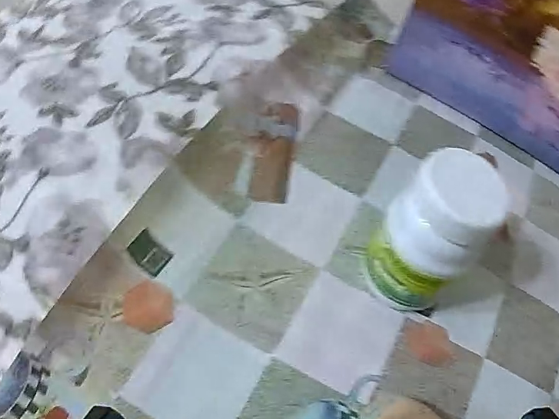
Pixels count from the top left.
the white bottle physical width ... 55 mm
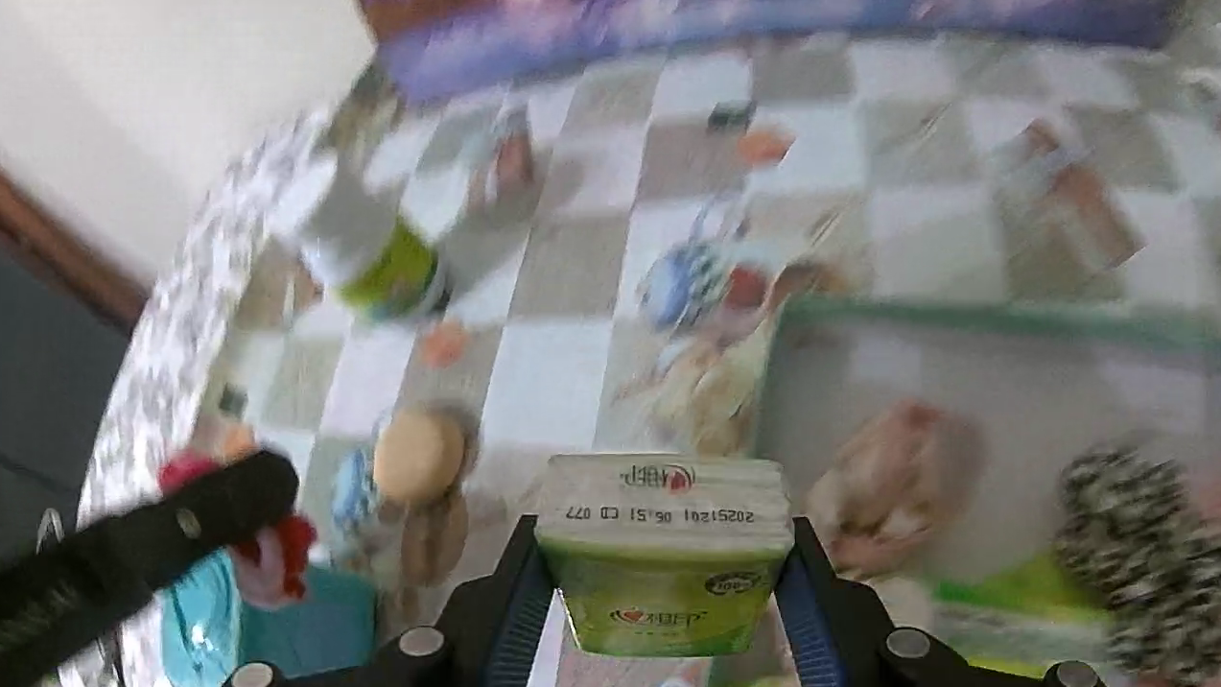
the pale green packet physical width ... 46 mm
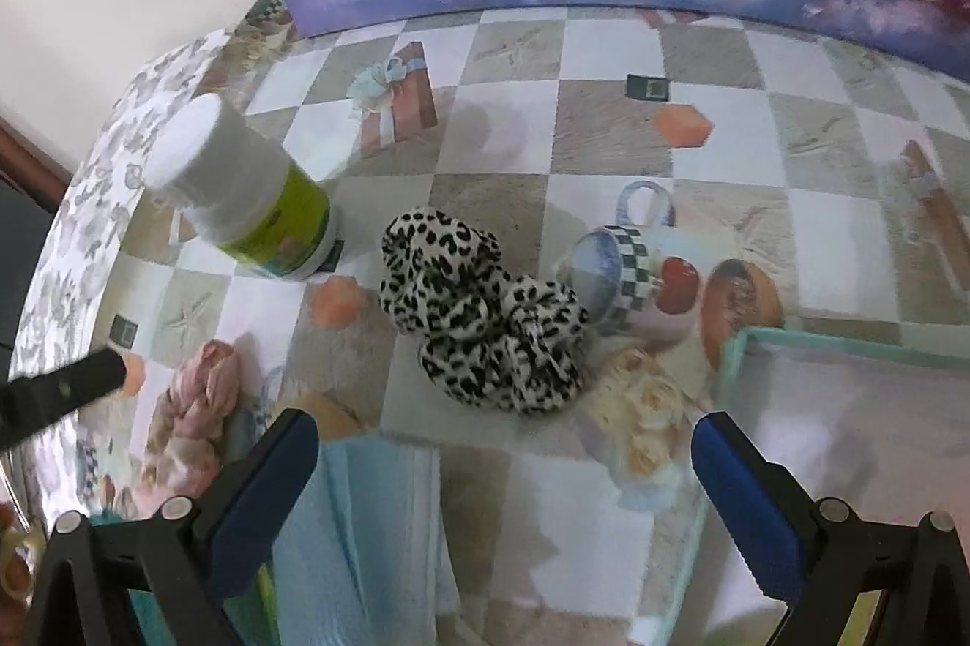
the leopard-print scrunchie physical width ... 53 mm
